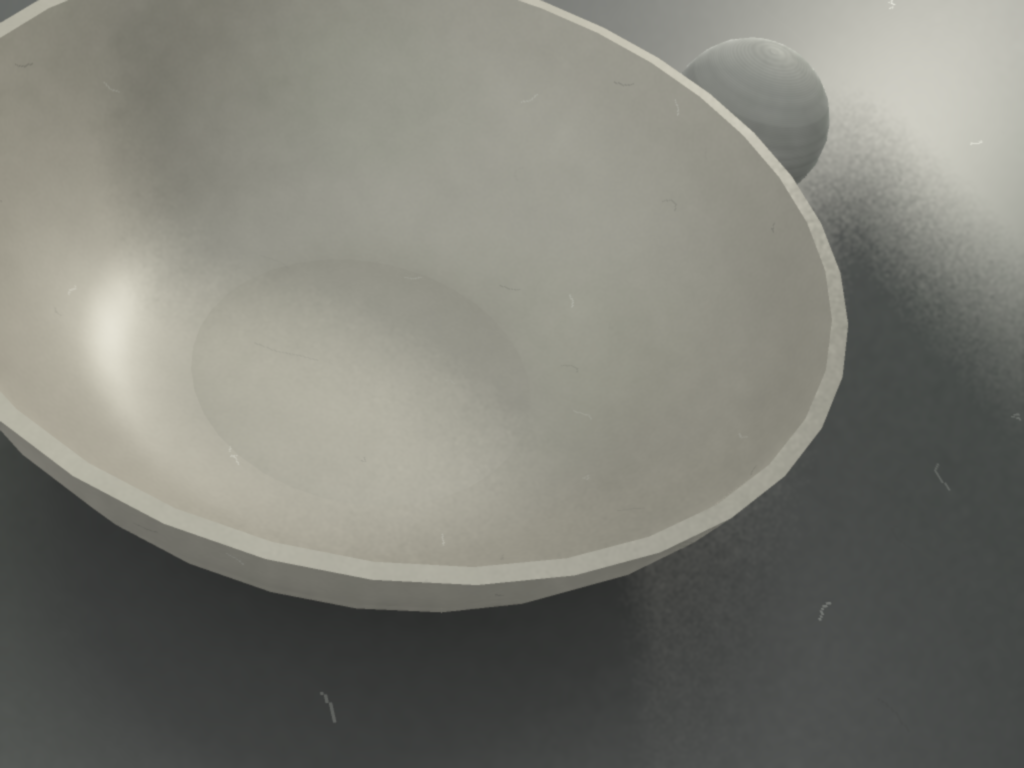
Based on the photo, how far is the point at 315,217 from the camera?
29.9 cm

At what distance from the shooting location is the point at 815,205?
13.98 inches

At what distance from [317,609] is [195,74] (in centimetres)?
12.0

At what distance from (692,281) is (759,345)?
0.090 feet

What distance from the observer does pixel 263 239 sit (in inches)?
11.49

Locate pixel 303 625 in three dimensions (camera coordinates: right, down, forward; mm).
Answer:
(-35, 41, 233)

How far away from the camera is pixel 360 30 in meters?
0.30

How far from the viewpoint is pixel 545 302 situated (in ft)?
0.97

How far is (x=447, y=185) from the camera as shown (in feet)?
1.00

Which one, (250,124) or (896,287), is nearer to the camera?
(250,124)

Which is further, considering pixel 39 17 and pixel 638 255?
pixel 638 255

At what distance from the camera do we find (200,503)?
23.6 cm

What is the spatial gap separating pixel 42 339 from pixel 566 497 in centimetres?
9.8

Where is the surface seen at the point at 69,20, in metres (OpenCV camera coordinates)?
(-0.085, -0.070, 0.264)

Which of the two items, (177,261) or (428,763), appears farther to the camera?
(177,261)

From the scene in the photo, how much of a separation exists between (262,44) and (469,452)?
0.333 ft

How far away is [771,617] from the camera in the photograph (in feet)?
0.84

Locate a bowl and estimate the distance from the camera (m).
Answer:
[398, 293], 0.291 m
